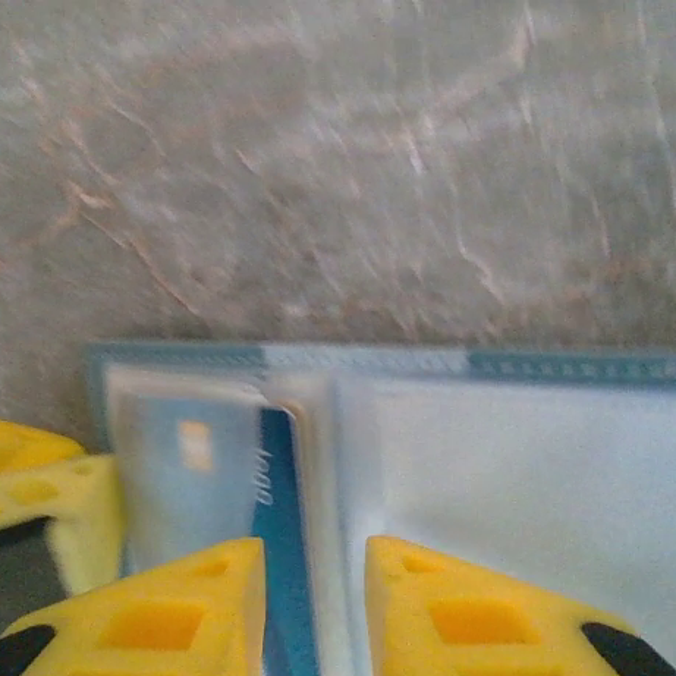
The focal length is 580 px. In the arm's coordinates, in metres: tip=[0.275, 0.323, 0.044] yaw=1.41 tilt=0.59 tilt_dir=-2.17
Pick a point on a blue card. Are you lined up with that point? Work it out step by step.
Blue card: at (277, 484)
Spot straight below the gripper: (381, 499)
Error right in the picture ≈ -0.020 m
Error up in the picture ≈ 0.001 m
Picture right, in the arm's axes = (cos(yaw), sin(yaw)) = (cos(1.41), sin(1.41)) = (0.160, 0.987)
Picture up, in the arm's axes = (-sin(yaw), cos(yaw)) = (-0.987, 0.160)
Move = error right · picture right + error up · picture up = -0.020 · (0.160, 0.987) + 0.001 · (-0.987, 0.160) = (-0.004, -0.020) m
Goal = tip + move = (0.275, 0.323) + (-0.004, -0.020) = (0.271, 0.303) m
Length of the move = √((-0.004)² + (-0.020)²) = 0.02040 m
Lined up (within 0.02 m)? 0.02040 ≥ 0.02, so no
